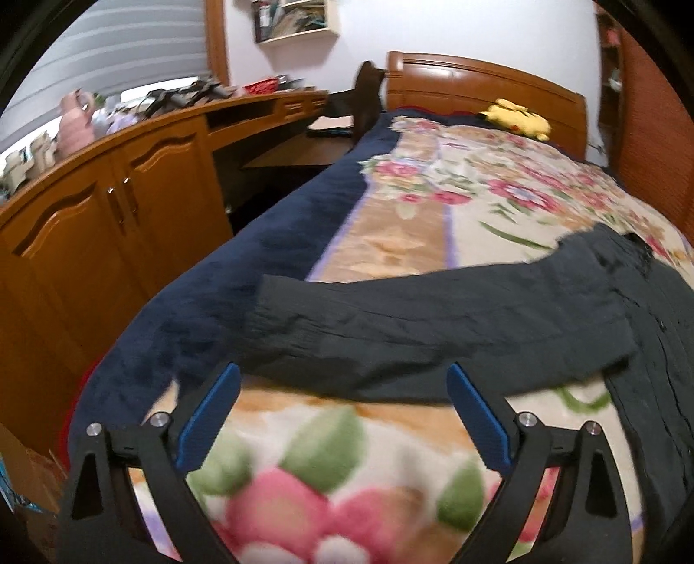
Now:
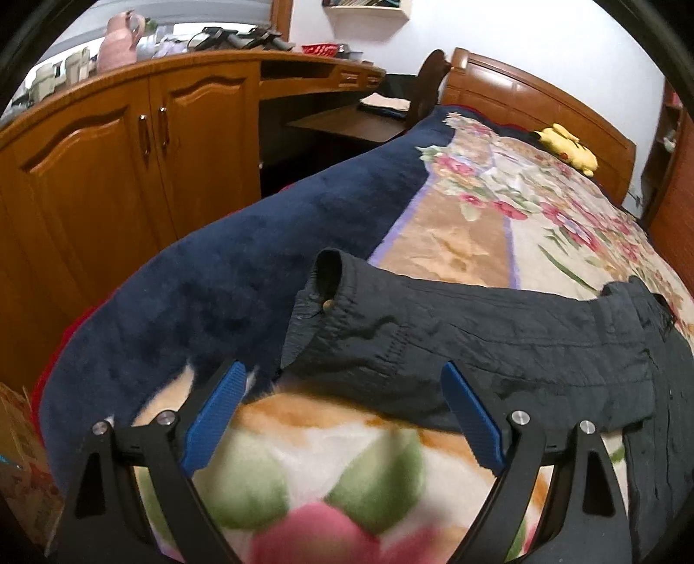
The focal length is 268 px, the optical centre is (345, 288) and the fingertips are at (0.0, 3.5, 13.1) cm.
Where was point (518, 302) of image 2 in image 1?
[449, 279]
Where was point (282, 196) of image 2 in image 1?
[235, 240]
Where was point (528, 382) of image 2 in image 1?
[460, 348]
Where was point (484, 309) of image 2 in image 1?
[409, 294]
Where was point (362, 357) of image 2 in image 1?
[281, 347]
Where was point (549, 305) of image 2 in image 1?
[487, 274]
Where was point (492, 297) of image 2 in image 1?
[419, 282]
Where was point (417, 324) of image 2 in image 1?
[328, 316]
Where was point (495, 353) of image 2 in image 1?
[418, 329]
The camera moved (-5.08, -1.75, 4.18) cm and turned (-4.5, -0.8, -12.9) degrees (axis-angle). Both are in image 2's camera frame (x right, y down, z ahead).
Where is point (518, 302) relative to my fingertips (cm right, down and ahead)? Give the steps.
Match in image 1: (449, 279)
Lens distortion: too large to triangulate
Depth ≈ 21.4 cm
Right of the camera ≈ 16.3 cm
Down from the camera ≈ 1.3 cm
From the fingertips = (right, down, depth) - fingertips = (16.3, 1.3, 21.4) - (0.0, 3.5, 13.1) = (16.3, -2.2, 8.3) cm
Between the fingers? no
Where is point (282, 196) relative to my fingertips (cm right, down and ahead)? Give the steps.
Match in image 1: (235, 240)
Lens distortion: too large to triangulate
Depth ≈ 27.8 cm
Right of the camera ≈ -7.0 cm
Down from the camera ≈ -10.2 cm
From the fingertips = (right, down, depth) - fingertips = (-7.0, -10.2, 27.8) - (0.0, 3.5, 13.1) = (-7.0, -13.7, 14.7) cm
Between the fingers? no
